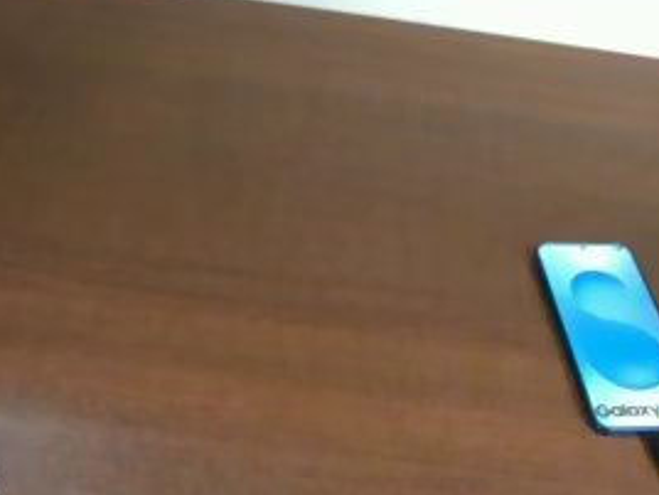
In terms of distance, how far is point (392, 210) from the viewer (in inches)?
23.74

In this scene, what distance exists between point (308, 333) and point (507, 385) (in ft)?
0.422

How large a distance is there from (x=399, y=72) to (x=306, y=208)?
219mm

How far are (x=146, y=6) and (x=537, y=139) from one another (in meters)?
0.399

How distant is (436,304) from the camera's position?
540 mm

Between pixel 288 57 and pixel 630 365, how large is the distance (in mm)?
418

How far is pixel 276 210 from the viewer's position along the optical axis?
23.25 inches

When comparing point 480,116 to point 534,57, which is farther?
point 534,57

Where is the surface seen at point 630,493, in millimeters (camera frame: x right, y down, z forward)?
(171, 140, 448)

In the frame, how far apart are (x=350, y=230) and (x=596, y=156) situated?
246 mm

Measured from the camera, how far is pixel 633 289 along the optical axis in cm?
55.5

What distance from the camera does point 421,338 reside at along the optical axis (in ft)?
1.697

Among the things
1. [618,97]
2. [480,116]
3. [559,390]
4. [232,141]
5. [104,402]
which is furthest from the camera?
[618,97]

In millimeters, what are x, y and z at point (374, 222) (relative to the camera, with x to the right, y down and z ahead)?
(35, -19, 592)

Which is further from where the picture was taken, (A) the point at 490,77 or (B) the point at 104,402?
(A) the point at 490,77

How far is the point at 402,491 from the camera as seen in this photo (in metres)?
0.438

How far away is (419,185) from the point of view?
2.062ft

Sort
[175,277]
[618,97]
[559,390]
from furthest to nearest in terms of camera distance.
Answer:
[618,97]
[175,277]
[559,390]

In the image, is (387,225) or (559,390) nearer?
(559,390)

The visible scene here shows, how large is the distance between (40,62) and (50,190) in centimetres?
17.2

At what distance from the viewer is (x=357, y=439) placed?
1.504 feet

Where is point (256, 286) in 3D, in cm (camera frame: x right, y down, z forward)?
(-4.7, 2.6, 53.6)

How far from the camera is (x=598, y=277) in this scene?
22.06 inches
